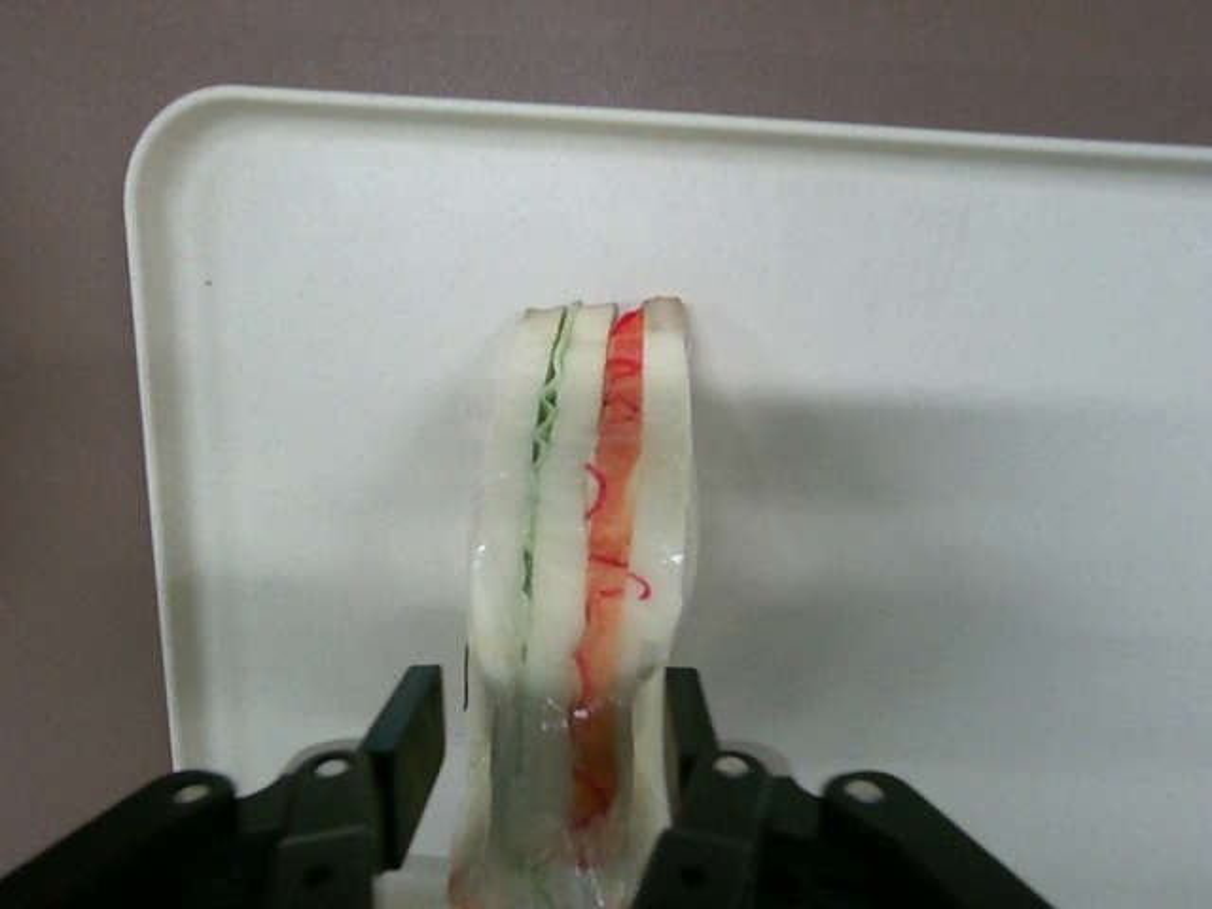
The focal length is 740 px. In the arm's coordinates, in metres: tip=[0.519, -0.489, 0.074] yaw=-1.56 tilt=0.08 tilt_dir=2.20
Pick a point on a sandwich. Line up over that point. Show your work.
Sandwich: at (582, 567)
Where the gripper would land: (556, 699)
Error right in the image ≈ 0.006 m
Error up in the image ≈ 0.031 m
Image right, in the arm's axes = (cos(yaw), sin(yaw)) = (cos(-1.56), sin(-1.56)) = (0.011, -1.000)
Image up, in the arm's axes = (-sin(yaw), cos(yaw)) = (1.000, 0.011)
Move = error right * image right + error up * image up = 0.006 * (0.011, -1.000) + 0.031 * (1.000, 0.011) = (0.031, -0.006) m
Target = tip + move = (0.519, -0.489) + (0.031, -0.006) = (0.550, -0.495) m
Distance to move = sqrt(0.031^2 + (-0.006)^2) = 0.032 m
Lined up before moving (within 0.02 m)? 0.032 >= 0.02, so no
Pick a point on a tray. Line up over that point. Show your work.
Tray: at (947, 379)
Where the gripper would land: (556, 699)
Error right in the image ≈ 0.106 m
Error up in the image ≈ 0.063 m
Image right, in the arm's axes = (cos(yaw), sin(yaw)) = (cos(-1.56), sin(-1.56)) = (0.011, -1.000)
Image up, in the arm's axes = (-sin(yaw), cos(yaw)) = (1.000, 0.011)
Move = error right * image right + error up * image up = 0.106 * (0.011, -1.000) + 0.063 * (1.000, 0.011) = (0.064, -0.105) m
Target = tip + move = (0.519, -0.489) + (0.064, -0.105) = (0.583, -0.594) m
Distance to move = sqrt(0.064^2 + (-0.105)^2) = 0.123 m
Lined up before moving (within 0.02 m)? 0.123 >= 0.02, so no
